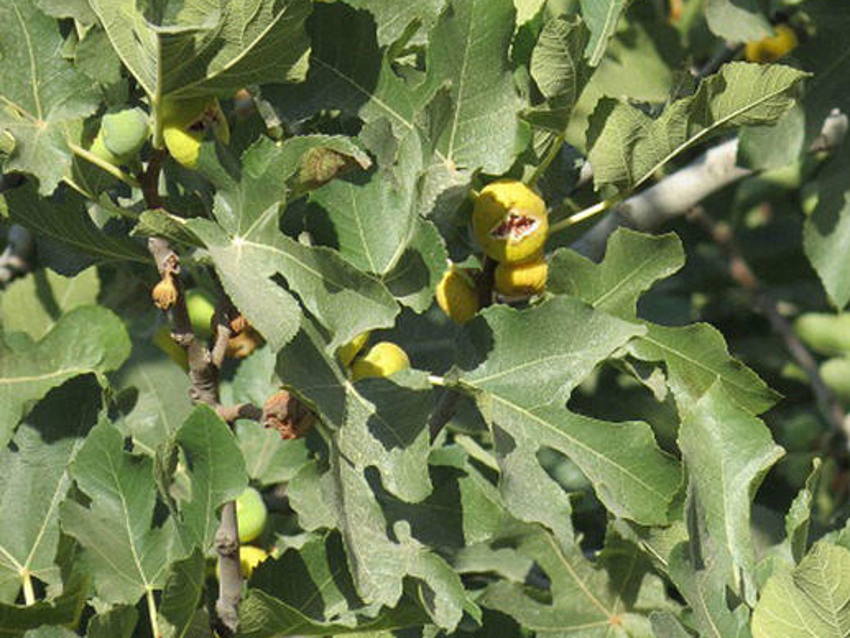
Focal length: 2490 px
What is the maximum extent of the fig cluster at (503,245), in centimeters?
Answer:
About 7.4 cm.
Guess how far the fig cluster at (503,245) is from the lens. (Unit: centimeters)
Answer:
About 123.7 cm.
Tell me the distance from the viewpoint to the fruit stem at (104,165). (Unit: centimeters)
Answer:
About 122.5 cm.
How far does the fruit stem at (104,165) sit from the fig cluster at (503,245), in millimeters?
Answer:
About 201 mm.
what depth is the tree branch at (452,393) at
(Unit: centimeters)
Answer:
About 130.2 cm.
